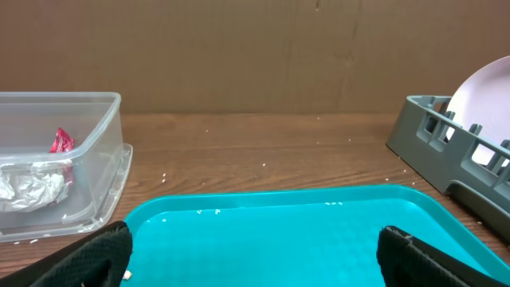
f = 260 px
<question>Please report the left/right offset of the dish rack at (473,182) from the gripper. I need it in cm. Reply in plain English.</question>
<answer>Looks like 31.0 centimetres to the right.</answer>
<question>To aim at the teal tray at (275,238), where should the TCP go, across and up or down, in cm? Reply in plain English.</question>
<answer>Translate 2.3 centimetres to the right and 16.1 centimetres down.</answer>
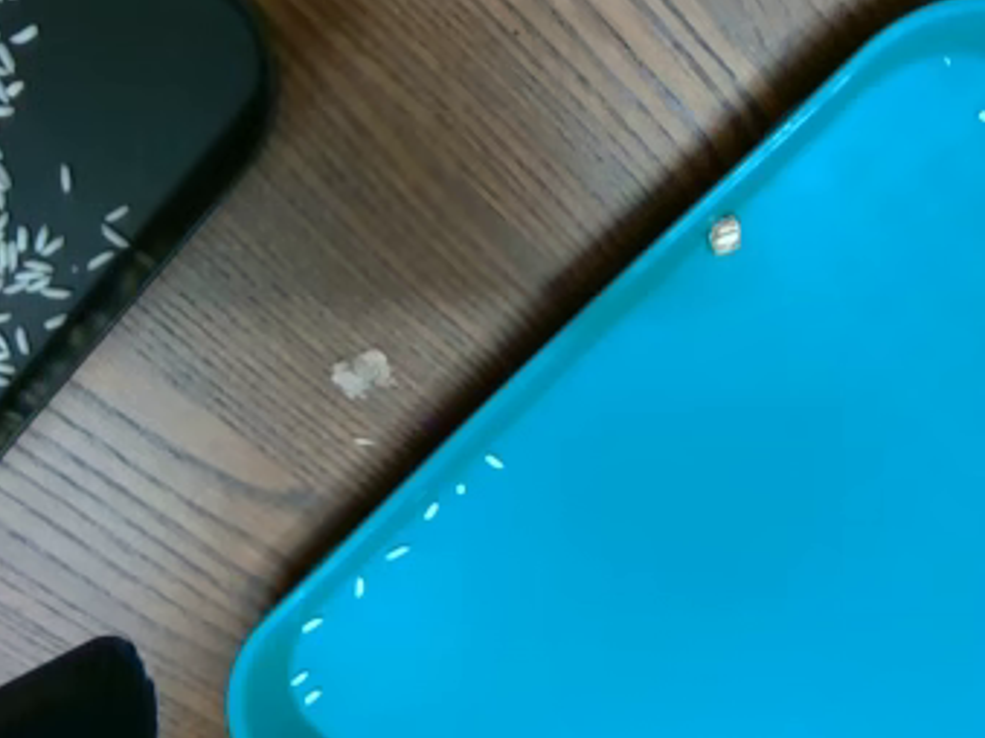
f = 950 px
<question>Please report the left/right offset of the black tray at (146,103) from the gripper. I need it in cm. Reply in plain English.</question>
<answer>Looks like 10.2 centimetres to the left.</answer>
